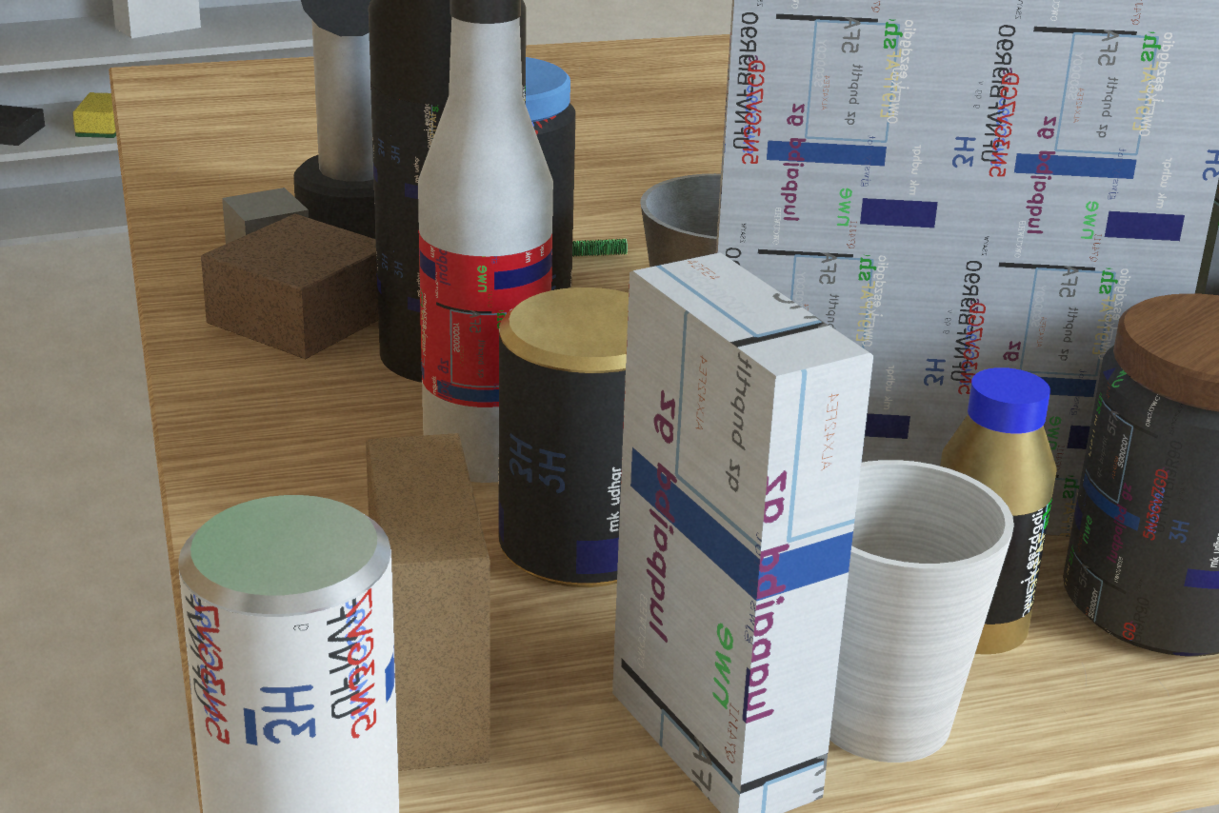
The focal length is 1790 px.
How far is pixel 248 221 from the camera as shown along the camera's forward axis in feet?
3.295

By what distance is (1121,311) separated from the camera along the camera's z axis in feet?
2.480

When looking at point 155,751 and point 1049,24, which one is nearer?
point 1049,24

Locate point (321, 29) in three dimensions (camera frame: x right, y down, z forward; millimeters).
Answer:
(-166, -216, 1030)

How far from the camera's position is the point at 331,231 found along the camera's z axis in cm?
98.6

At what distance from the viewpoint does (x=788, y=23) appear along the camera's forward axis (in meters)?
0.706

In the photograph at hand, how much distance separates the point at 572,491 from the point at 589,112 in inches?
24.03

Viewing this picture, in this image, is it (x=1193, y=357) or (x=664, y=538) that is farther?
(x=1193, y=357)

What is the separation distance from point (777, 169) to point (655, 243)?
0.652 feet

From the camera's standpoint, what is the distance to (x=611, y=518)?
0.744 m

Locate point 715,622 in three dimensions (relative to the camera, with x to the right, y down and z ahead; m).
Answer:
(0.036, 0.074, 0.612)

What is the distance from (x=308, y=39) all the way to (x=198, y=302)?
1.752m

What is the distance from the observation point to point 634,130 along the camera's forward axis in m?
1.263

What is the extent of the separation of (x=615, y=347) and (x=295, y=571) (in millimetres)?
209

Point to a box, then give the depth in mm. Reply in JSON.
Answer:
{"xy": [434, 598], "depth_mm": 621}

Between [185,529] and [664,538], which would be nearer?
[664,538]

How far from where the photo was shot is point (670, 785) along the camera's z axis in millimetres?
653

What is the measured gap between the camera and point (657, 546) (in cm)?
63.8
